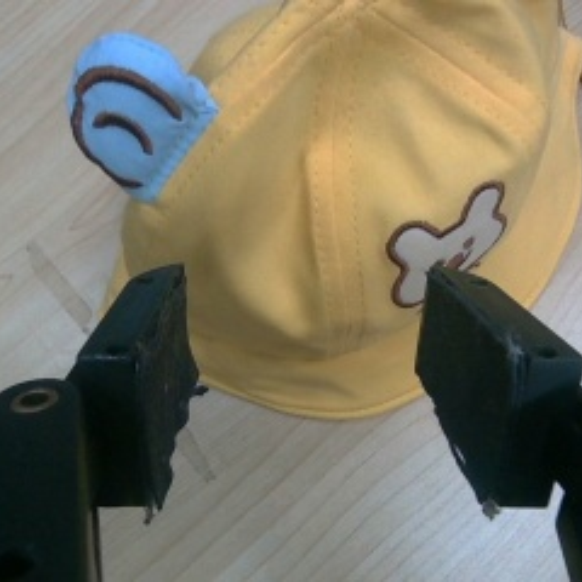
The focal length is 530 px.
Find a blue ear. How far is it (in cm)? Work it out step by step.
Position in the image: (141, 105)
Endpoints: (77, 58), (183, 154)
Span in pixels = sqrt((183 - 77)**2 + (154 - 58)**2) = 143 px
Actual span ~ 3.7 cm
Depth = focal length * actual span / span in pixels = 530 * 3.7 / 143 = 13.7 cm
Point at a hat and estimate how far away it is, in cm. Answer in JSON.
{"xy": [355, 153], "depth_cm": 15.4}
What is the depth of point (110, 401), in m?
0.075
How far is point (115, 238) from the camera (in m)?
0.268
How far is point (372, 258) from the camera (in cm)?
15.9
